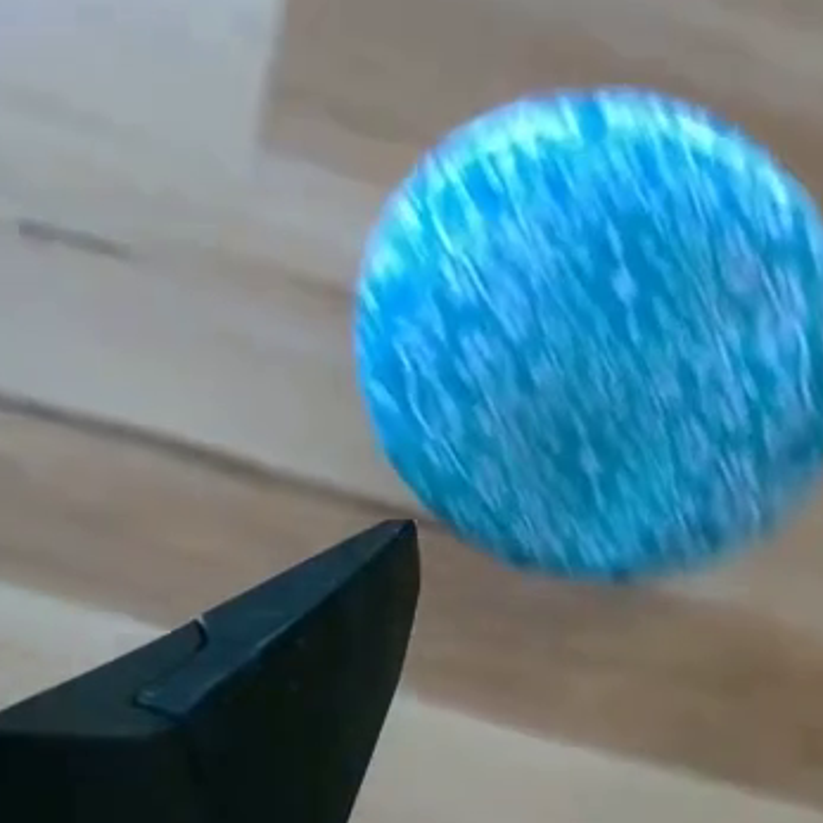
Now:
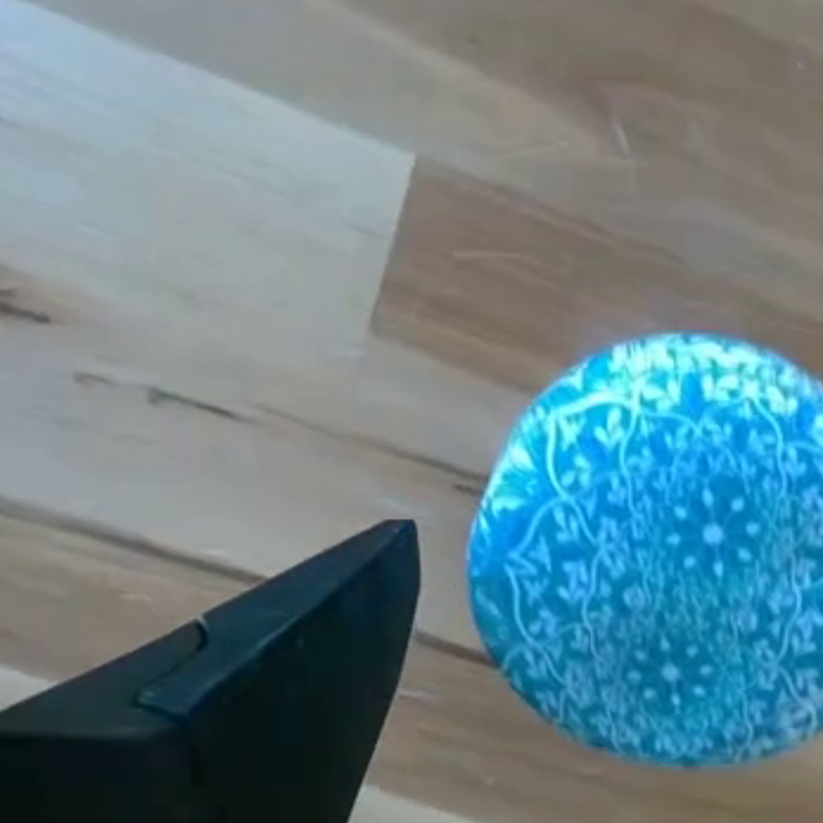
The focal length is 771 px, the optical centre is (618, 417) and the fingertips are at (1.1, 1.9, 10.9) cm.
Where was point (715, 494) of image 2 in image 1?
[623, 236]
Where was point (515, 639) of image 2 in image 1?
[417, 436]
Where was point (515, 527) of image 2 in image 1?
[405, 298]
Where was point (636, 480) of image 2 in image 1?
[530, 223]
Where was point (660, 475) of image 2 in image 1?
[557, 216]
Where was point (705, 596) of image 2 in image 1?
[623, 367]
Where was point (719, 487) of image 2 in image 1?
[627, 226]
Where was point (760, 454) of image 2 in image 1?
[670, 181]
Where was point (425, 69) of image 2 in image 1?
out of view
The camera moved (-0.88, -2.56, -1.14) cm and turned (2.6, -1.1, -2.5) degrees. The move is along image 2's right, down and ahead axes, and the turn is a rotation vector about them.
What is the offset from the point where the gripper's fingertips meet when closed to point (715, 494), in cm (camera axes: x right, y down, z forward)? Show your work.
Match in image 1: (623, 236)
Lens distortion: small
Corrected for the turn = (623, 236) rotated by (-2.6, 1.1, 2.5) degrees = (645, 273)
Shift in y = 273 − 494 = -221 px
Pixels from centre = 273 − 417 = -144 px
Depth = (focal length × move down − pixels from centre × move ahead) ÷ shift = (771 × (-2.56) − (-144) × (-1.14)) ÷ (-221) = (-1973.76 − 164.16) ÷ (-221) = -2137.92 ÷ (-221) = 9.7 cm
Right of the camera = (x − centre x) × depth ÷ focal length = (715 − 618) × 9.7 ÷ 771 = 1.2 cm
Down from the camera = (y − centre y) × depth ÷ focal length = (494 − 417) × 9.7 ÷ 771 = 1.0 cm
From the fingertips = (right, down, depth) − fingertips = (1.2, 1.0, 9.7) − (1.1, 1.9, 10.9) = (0.1, -0.9, -1.2) cm
Between the fingers? maybe
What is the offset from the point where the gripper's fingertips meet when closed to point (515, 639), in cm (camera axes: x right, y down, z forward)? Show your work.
Match in image 1: (417, 436)
Lens distortion: small
Corrected for the turn = (417, 436) rotated by (-2.6, 1.1, 2.5) degrees = (431, 462)
Shift in y = 462 − 639 = -177 px
Pixels from centre = 462 − 417 = 45 px
Depth = (focal length × move down − pixels from centre × move ahead) ÷ shift = (771 × (-2.56) − 45 × (-1.14)) ÷ (-177) = (-1973.76 − (-51.3)) ÷ (-177) = -1922.46 ÷ (-177) = 10.9 cm
Right of the camera = (x − centre x) × depth ÷ focal length = (515 − 618) × 10.9 ÷ 771 = -1.5 cm
Down from the camera = (y − centre y) × depth ÷ focal length = (639 − 417) × 10.9 ÷ 771 = 3.1 cm
From the fingertips = (right, down, depth) − fingertips = (-1.5, 3.1, 10.9) − (1.1, 1.9, 10.9) = (-2.6, 1.2, 0.0) cm
Between the fingers? maybe
